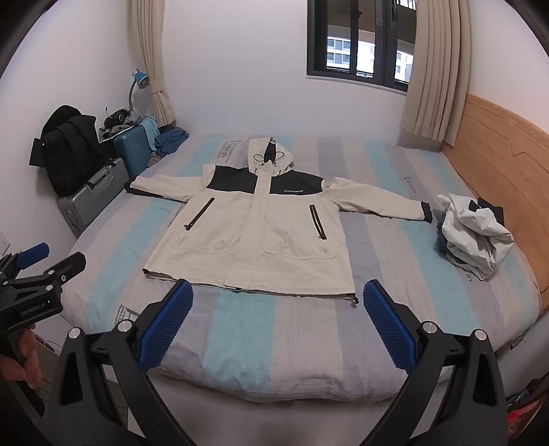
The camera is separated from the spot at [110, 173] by 86.9 centimetres.
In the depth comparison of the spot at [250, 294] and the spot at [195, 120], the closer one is the spot at [250, 294].
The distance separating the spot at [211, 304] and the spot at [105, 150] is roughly 115.2 centimetres.
